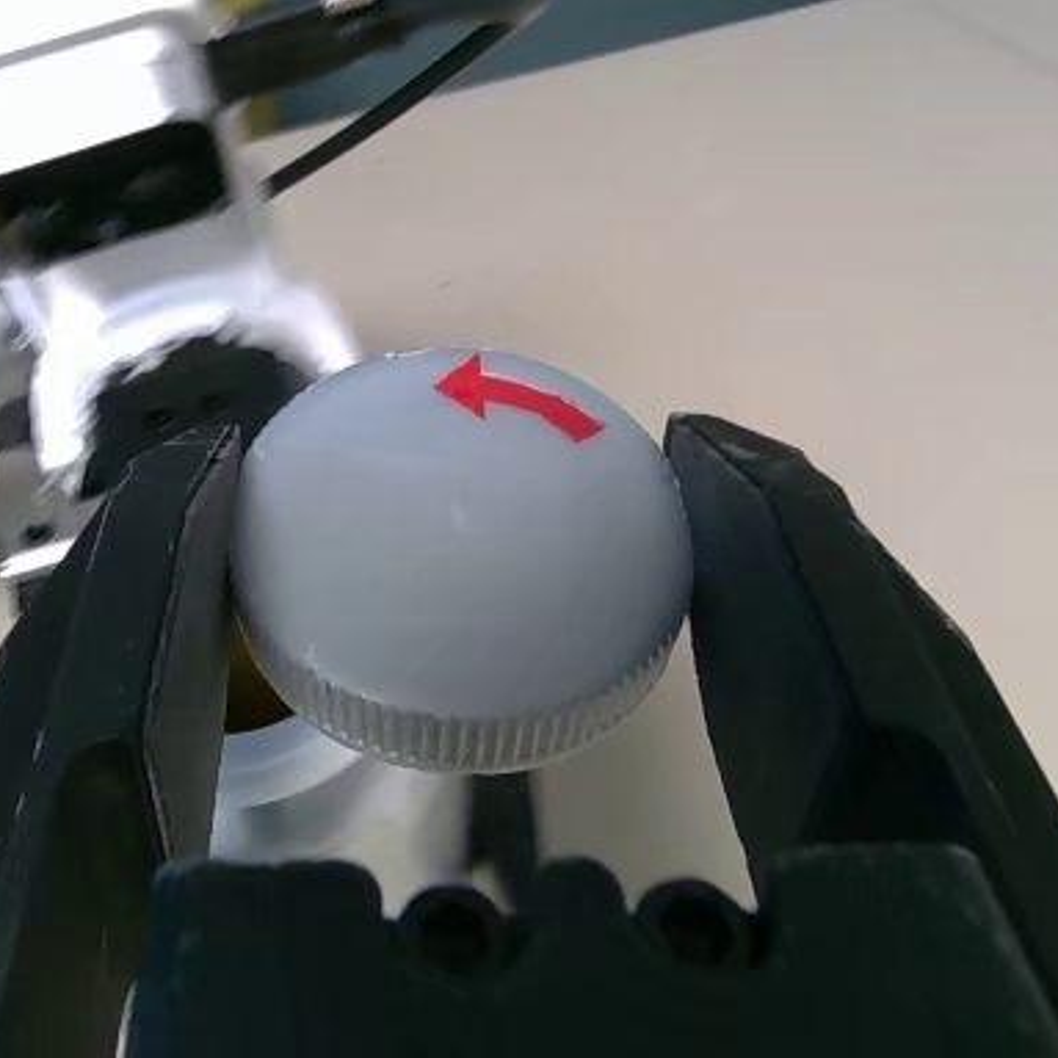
> Estimate how far from the lens the grey round cap at <462, 556> is.
approx. 108 millimeters
> What's the grasp width for the grey round cap at <462, 556>?
approx. 47 millimeters
